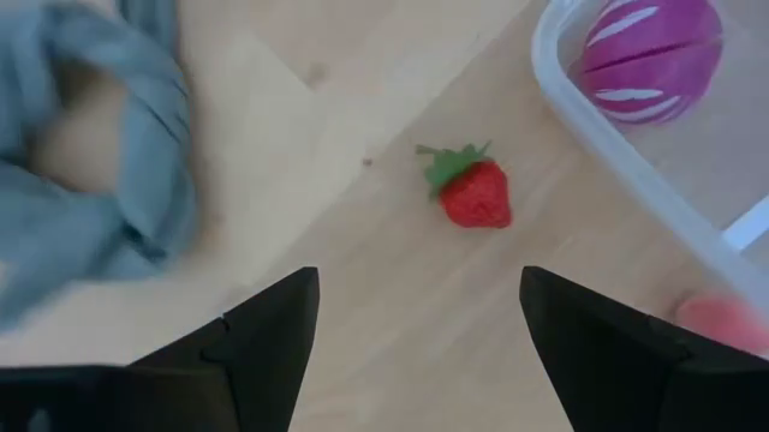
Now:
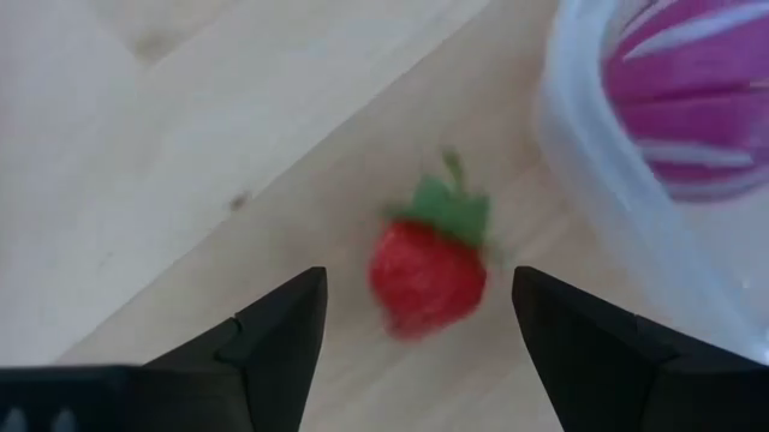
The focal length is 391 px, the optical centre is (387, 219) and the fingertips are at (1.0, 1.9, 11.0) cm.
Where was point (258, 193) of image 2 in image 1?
[379, 156]
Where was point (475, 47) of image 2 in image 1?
[500, 56]
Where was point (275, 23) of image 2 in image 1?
[381, 56]
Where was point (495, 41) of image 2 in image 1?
[513, 51]
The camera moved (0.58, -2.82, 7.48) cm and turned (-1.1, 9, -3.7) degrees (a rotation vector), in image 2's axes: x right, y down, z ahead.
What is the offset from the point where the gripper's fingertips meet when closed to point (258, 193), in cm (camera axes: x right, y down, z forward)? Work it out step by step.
Match in image 1: (379, 156)
Lens distortion: small
With the camera's turn undone = (379, 156) rotated by (1.1, -9, 3.7) degrees = (321, 145)
Shift in x = 321 - 258 = 63 px
Pixels from centre = 321 - 387 = -66 px
Depth = (focal length · move right - pixels from centre · move ahead) / shift = (391 · 0.58 - (-66) · 7.48) / 63 = (226.78 - (-493.68)) / 63 = 720.46 / 63 = 11.4 cm
Right of the camera = (x - centre x) · depth / focal length = (258 - 387) · 11.4 / 391 = -3.8 cm
Down from the camera = (y - centre y) · depth / focal length = (193 - 219) · 11.4 / 391 = -0.8 cm
From the fingertips = (right, down, depth) - fingertips = (-3.8, -0.8, 11.4) - (1.0, 1.9, 11.0) = (-4.8, -2.7, 0.4) cm
If I closed now, would that point be between the fingertips? no
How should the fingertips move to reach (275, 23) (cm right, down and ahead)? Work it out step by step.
Match in image 1: (381, 56)
Lens distortion: small
With the camera's turn undone = (381, 56) rotated by (1.1, -9, 3.7) degrees = (330, 43)
Shift in x = 330 - 275 = 55 px
Pixels from centre = 330 - 387 = -57 px
Depth = (focal length · move right - pixels from centre · move ahead) / shift = (391 · 0.58 - (-57) · 7.48) / 55 = (226.78 - (-426.36)) / 55 = 653.14 / 55 = 11.9 cm
Right of the camera = (x - centre x) · depth / focal length = (275 - 387) · 11.9 / 391 = -3.4 cm
Down from the camera = (y - centre y) · depth / focal length = (23 - 219) · 11.9 / 391 = -6.0 cm
From the fingertips = (right, down, depth) - fingertips = (-3.4, -6.0, 11.9) - (1.0, 1.9, 11.0) = (-4.4, -7.9, 0.9) cm
If I closed now, would that point be between the fingertips? no
